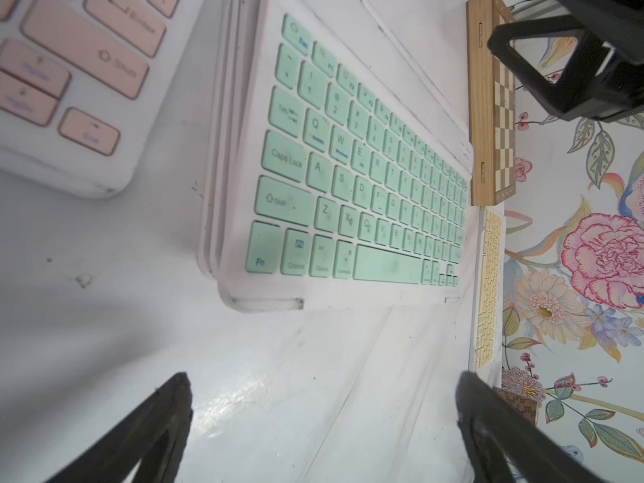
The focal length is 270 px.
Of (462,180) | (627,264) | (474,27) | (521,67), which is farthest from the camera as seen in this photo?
(627,264)

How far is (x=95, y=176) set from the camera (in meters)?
0.090

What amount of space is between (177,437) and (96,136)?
0.095m

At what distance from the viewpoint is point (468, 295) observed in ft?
1.268

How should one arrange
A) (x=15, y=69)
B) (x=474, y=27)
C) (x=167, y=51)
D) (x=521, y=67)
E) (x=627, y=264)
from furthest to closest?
(x=627, y=264), (x=474, y=27), (x=521, y=67), (x=167, y=51), (x=15, y=69)

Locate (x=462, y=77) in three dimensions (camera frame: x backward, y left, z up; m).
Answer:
(-0.328, -0.174, 0.190)

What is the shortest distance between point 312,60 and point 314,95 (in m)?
0.014

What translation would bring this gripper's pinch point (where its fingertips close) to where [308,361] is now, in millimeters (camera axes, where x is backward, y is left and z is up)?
(-72, 10, -21)

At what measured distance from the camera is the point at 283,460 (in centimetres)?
15.8

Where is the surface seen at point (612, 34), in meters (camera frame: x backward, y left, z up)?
(-0.106, -0.118, 0.079)

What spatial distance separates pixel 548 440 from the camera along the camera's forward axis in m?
0.065

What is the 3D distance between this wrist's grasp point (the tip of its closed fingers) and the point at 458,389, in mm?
47

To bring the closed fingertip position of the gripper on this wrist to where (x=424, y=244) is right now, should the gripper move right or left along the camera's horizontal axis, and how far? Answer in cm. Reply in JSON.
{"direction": "right", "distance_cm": 7.7}

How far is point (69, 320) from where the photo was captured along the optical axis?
0.090 metres

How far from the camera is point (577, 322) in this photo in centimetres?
51.9

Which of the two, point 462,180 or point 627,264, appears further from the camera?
point 627,264

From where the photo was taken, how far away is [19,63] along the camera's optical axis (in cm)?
7.7

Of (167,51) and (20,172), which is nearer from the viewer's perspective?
(20,172)

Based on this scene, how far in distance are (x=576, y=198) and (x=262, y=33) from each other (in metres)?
0.635

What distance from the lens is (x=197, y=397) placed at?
4.79 inches

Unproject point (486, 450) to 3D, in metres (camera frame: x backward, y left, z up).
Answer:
(-0.082, -0.050, -0.059)

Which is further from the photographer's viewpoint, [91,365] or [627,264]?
[627,264]

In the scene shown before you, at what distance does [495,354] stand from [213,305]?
57.9cm

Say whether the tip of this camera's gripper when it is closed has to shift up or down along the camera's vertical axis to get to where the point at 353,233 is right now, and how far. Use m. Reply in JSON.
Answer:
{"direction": "up", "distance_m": 0.053}

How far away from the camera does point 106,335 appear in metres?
0.097

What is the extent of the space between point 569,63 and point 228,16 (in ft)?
0.751

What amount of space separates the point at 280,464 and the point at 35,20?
205 millimetres
